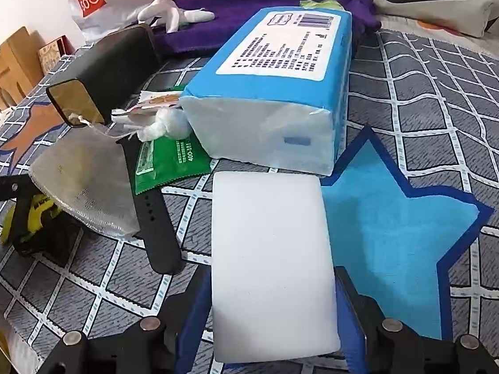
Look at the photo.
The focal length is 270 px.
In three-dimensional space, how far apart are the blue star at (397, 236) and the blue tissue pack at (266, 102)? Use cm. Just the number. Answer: 9.9
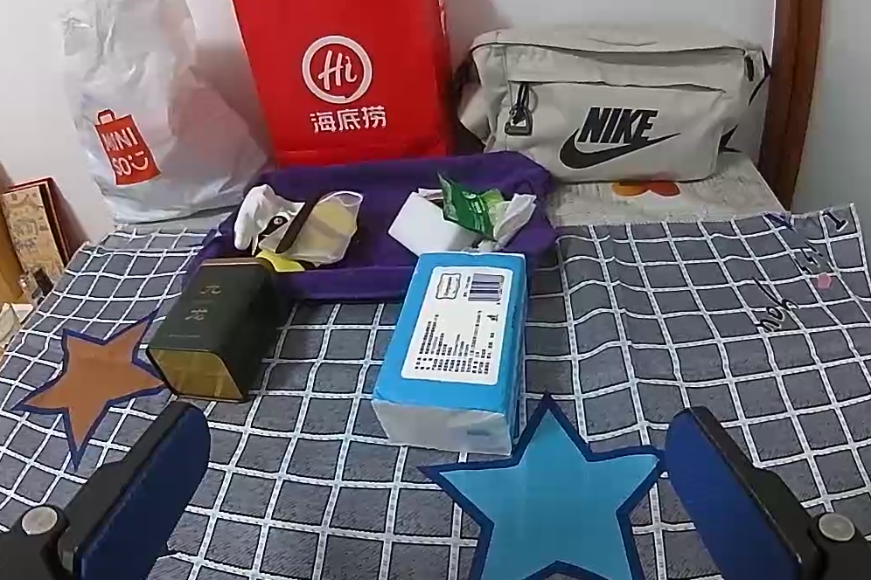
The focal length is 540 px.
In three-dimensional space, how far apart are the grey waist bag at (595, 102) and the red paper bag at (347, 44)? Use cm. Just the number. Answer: 28.7
